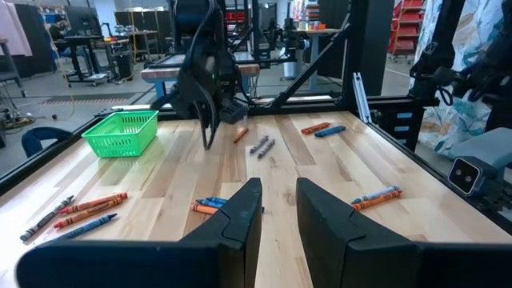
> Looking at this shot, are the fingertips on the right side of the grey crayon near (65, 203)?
yes
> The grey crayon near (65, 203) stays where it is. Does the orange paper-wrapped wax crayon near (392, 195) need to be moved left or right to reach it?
left
